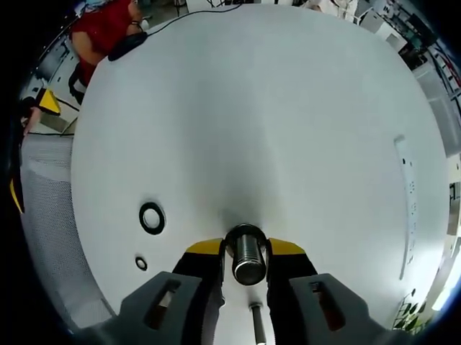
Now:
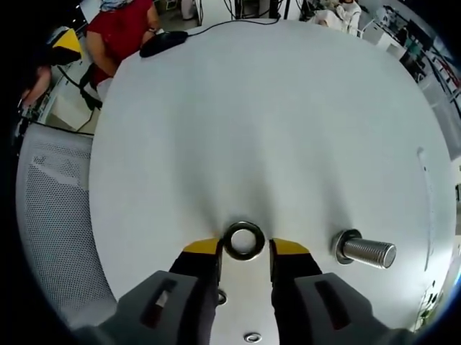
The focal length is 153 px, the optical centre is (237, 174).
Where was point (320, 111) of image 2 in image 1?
[239, 95]
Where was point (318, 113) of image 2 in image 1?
[235, 97]
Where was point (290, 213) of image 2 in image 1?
[187, 198]
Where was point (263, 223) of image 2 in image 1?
[165, 205]
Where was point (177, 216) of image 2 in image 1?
[115, 197]
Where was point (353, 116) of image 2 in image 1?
[287, 96]
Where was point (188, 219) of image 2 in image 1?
[120, 199]
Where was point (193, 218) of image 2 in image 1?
[123, 198]
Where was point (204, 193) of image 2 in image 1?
[129, 179]
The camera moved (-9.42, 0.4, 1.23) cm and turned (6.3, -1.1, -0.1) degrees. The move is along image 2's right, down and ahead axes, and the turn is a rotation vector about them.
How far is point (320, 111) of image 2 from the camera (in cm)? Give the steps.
Match in image 1: (239, 95)
Lens distortion: too large to triangulate
Estimated depth: about 15.4 cm
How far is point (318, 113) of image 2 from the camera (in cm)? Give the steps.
Match in image 1: (235, 97)
Lens distortion: too large to triangulate
Estimated depth: about 15.3 cm
